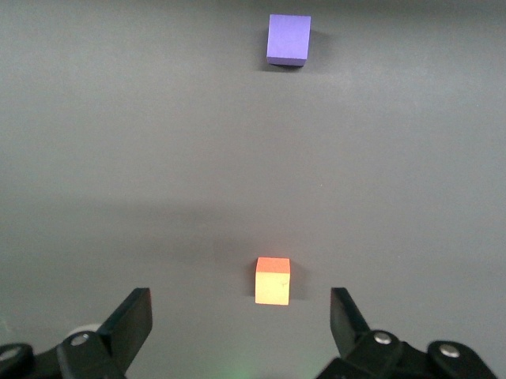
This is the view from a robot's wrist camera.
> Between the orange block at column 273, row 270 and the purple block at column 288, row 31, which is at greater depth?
orange block
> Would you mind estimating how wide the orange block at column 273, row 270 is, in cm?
6.0
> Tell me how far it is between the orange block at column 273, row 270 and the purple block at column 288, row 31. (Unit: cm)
39.6
